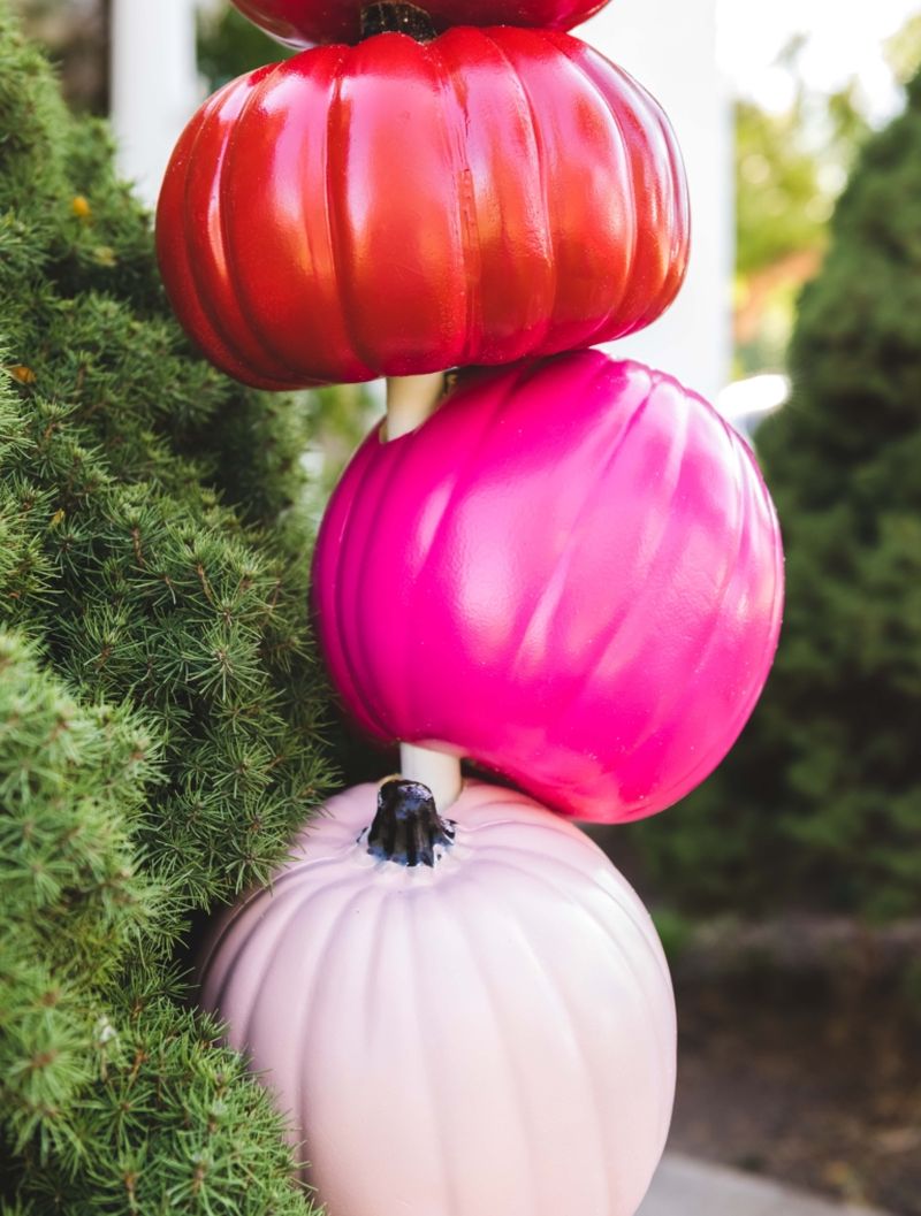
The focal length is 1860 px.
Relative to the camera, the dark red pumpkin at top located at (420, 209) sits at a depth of 84 cm.
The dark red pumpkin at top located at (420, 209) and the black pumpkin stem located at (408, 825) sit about 28 cm from each other.
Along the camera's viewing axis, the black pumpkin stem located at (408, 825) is 87 cm out.
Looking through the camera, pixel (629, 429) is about 89 cm away.
